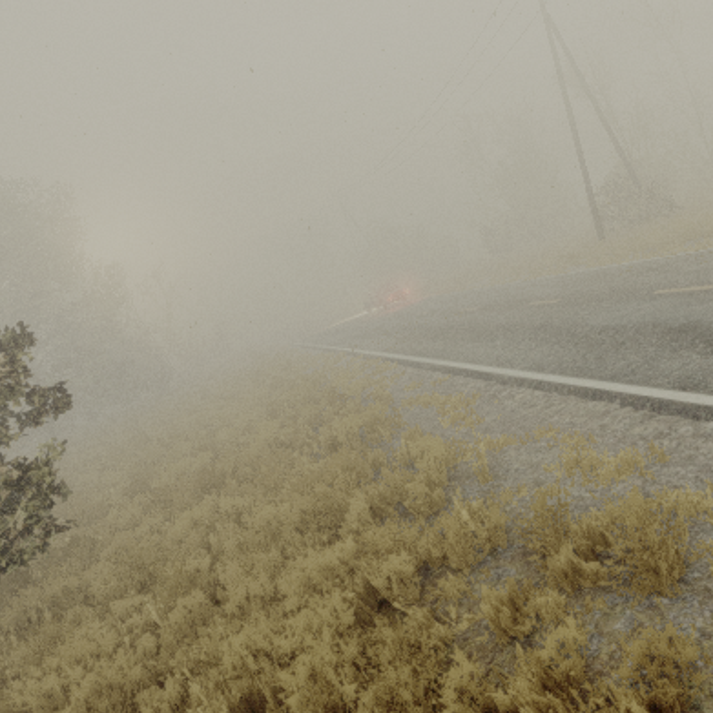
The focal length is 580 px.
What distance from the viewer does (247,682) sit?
5.15 m

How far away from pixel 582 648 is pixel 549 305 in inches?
458

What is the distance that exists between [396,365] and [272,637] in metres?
11.7

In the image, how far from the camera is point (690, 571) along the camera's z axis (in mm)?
4234

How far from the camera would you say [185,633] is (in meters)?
6.36

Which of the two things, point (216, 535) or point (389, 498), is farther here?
point (216, 535)

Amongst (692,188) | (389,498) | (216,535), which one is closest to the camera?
(389,498)

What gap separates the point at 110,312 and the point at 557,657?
3184 cm

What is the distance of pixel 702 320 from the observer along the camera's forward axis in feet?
27.9

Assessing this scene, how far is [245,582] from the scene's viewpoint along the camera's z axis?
6.36 meters

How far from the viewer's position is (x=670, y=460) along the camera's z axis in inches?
225

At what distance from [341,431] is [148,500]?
4080 mm

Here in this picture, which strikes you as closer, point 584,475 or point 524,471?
point 584,475

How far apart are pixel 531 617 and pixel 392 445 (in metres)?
5.40

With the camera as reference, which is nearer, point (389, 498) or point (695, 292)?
point (389, 498)

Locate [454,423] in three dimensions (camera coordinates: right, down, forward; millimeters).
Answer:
(1621, 1035, 9616)

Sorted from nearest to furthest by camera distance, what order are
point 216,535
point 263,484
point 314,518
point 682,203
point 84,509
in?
point 314,518, point 216,535, point 263,484, point 84,509, point 682,203
